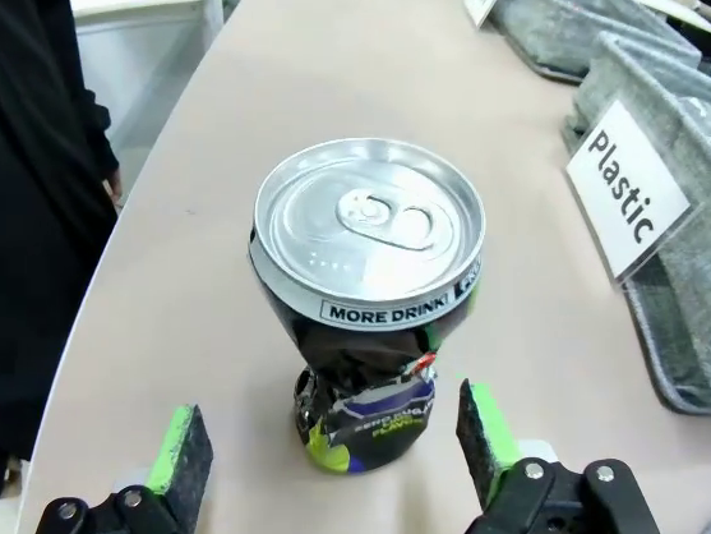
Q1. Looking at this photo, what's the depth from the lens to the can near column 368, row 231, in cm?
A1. 10.1

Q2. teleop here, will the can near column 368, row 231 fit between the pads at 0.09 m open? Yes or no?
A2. Yes.

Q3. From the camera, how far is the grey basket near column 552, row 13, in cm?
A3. 36.8

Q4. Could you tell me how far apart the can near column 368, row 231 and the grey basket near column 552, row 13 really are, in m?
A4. 0.437

